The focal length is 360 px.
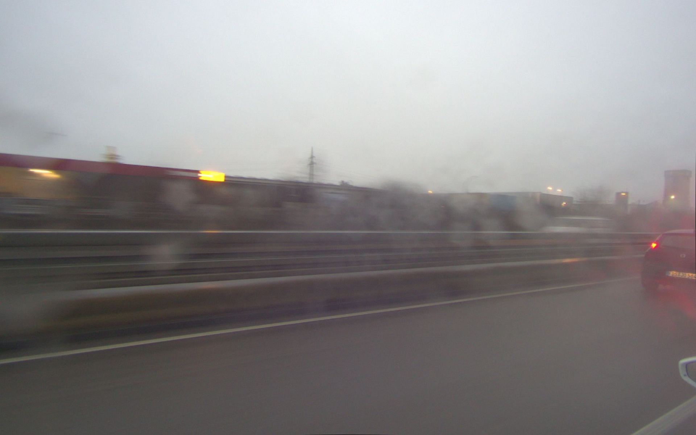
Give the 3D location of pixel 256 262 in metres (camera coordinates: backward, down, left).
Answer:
(-5.78, 0.66, 1.53)

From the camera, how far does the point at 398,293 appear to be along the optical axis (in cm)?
704

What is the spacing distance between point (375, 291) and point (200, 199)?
53.4 ft

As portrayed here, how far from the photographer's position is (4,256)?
4645 millimetres

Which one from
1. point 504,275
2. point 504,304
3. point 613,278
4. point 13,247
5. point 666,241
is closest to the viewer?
point 13,247

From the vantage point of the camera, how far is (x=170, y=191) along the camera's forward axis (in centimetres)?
1796

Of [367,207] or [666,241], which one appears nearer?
[666,241]

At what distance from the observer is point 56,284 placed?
14.9 feet

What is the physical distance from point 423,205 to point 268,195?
1168 cm

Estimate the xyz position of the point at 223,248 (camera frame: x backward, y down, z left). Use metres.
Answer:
(-5.88, 0.46, 2.10)

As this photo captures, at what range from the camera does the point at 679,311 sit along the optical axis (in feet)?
21.1

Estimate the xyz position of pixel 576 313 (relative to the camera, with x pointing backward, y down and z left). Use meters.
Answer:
(-6.00, 1.50, -3.80)

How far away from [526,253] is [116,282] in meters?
8.97

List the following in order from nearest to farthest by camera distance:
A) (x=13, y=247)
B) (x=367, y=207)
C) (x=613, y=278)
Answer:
(x=13, y=247)
(x=613, y=278)
(x=367, y=207)

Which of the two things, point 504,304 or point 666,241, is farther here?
point 666,241

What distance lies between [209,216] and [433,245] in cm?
1493

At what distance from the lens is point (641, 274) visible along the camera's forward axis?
6.99m

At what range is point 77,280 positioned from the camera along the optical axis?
4626mm

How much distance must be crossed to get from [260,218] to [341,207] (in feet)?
17.5

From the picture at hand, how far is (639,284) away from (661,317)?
635 mm

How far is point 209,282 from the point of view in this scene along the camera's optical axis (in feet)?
17.9

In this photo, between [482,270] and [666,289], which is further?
[482,270]

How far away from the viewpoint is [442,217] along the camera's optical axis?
27.4 meters
